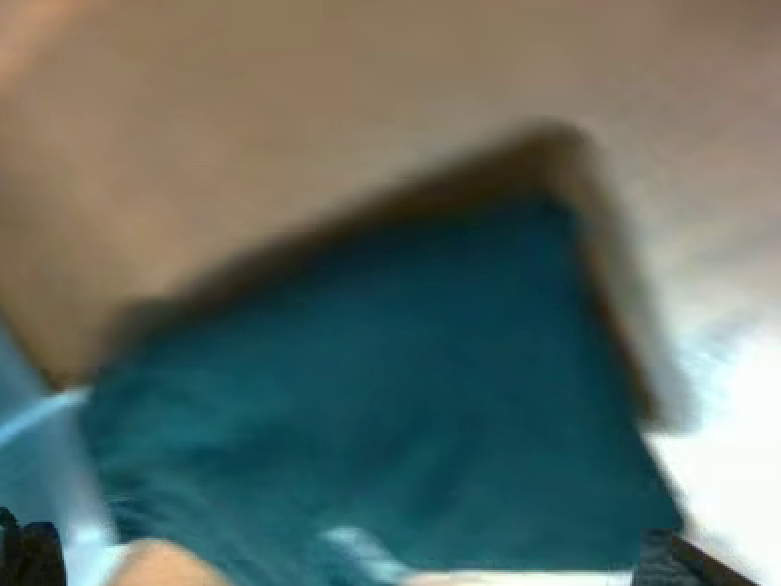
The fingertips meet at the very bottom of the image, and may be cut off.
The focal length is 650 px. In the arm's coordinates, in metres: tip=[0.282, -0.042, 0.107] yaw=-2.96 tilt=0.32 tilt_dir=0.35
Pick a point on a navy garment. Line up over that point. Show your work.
Navy garment: at (368, 432)
Where the gripper would land: (465, 305)
Error right in the image ≈ -0.025 m
Error up in the image ≈ -0.044 m
Image right, in the arm's axes = (cos(yaw), sin(yaw)) = (cos(-2.96), sin(-2.96)) = (-0.984, -0.181)
Image up, in the arm's axes = (-sin(yaw), cos(yaw)) = (0.181, -0.984)
Move = error right * image right + error up * image up = -0.025 * (-0.984, -0.181) + (-0.044) * (0.181, -0.984) = (0.017, 0.048) m
Target = tip + move = (0.282, -0.042) + (0.017, 0.048) = (0.299, 0.006) m
Distance to move = sqrt(0.017^2 + 0.048^2) = 0.051 m
Lined up before moving (within 0.02 m)? 0.051 >= 0.02, so no
